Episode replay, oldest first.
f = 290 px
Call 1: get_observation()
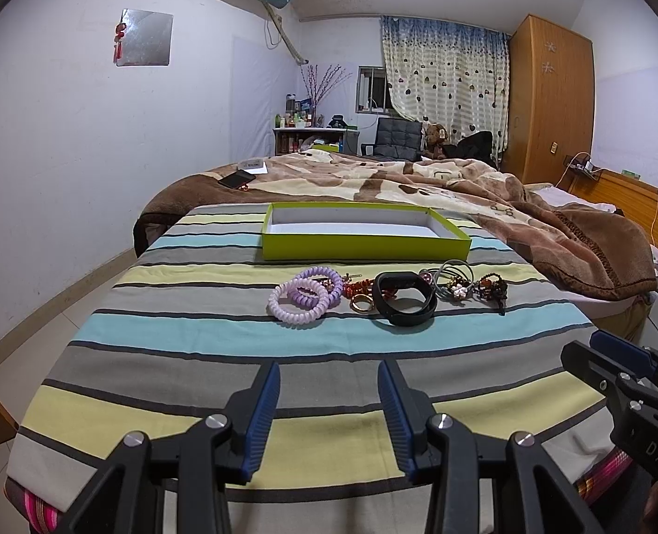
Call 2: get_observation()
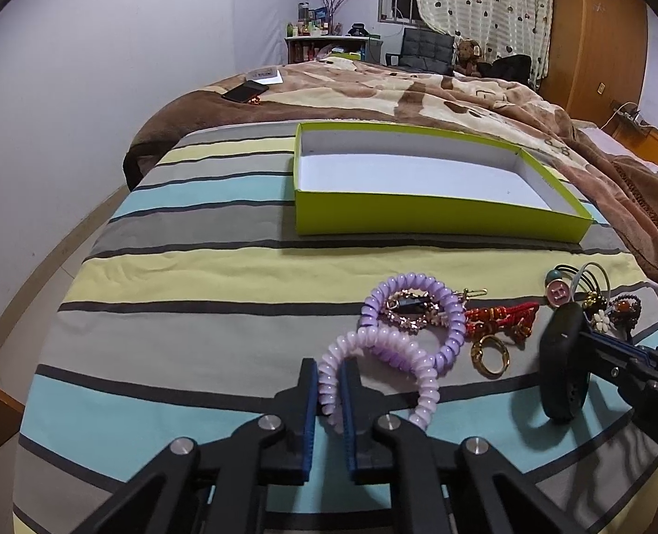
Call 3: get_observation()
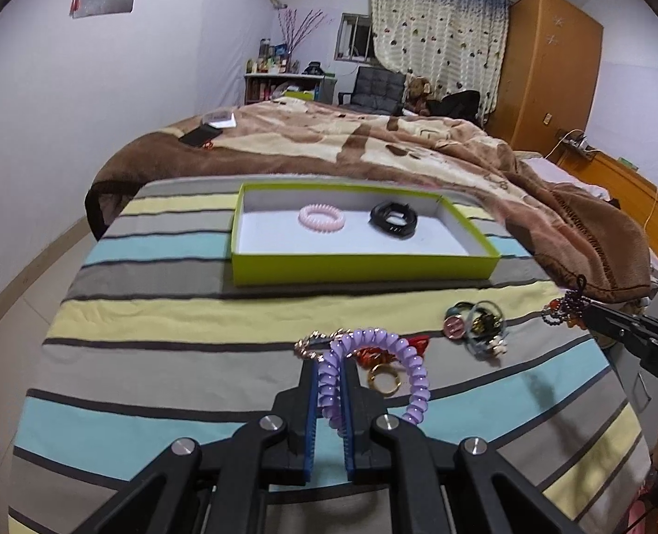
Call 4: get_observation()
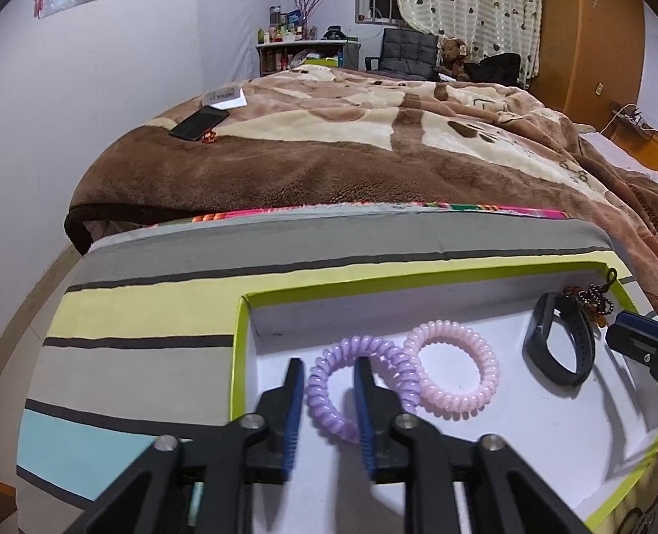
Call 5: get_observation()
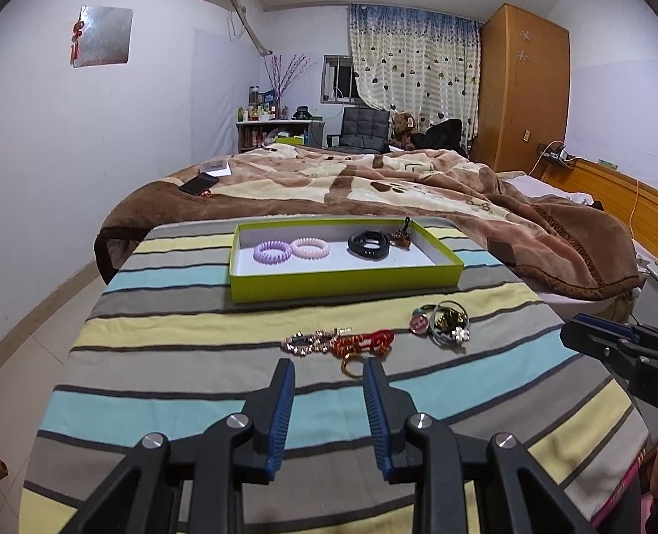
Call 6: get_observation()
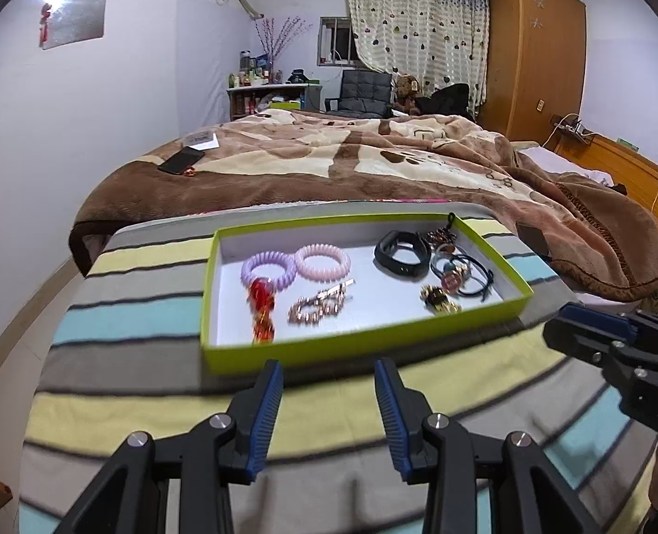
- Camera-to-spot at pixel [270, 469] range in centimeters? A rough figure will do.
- That's 13cm.
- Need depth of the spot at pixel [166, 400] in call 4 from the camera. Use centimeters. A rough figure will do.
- 12cm.
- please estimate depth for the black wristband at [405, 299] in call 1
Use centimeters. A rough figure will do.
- About 28cm.
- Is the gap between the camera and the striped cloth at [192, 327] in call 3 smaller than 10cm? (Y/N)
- N
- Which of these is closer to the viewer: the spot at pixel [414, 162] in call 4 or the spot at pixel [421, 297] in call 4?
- It looks like the spot at pixel [421, 297] in call 4 is nearer.
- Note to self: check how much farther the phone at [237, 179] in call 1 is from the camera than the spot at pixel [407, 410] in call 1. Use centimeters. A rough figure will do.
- It's 91cm deeper.
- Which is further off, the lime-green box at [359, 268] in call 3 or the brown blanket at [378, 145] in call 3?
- The brown blanket, by depth.
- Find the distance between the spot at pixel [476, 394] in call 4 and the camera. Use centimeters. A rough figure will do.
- Somewhere near 12cm.
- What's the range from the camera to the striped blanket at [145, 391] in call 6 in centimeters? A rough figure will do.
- Depth: 16cm.
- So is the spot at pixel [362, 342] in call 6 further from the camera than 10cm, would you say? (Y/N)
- Y
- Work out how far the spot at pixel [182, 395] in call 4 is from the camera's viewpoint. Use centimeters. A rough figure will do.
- It's about 12cm away.
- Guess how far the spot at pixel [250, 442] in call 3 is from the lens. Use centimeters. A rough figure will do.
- I'd say 6cm.
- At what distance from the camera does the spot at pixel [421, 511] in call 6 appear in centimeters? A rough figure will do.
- It's about 11cm away.
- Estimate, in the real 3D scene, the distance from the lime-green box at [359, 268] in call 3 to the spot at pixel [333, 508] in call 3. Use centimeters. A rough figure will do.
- It comes to 19cm.
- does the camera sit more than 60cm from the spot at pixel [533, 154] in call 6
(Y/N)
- Y
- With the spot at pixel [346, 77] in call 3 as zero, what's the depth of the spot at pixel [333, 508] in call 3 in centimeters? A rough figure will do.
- Looks like -218cm.
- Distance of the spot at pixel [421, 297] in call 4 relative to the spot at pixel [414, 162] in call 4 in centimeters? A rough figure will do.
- The distance is about 38cm.
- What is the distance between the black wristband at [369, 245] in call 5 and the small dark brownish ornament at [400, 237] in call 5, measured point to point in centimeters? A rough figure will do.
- My estimate is 5cm.
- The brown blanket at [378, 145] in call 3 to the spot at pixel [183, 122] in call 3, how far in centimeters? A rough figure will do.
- Straight line: 68cm.
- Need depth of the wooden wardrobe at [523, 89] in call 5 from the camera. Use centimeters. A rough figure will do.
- Estimated at 139cm.
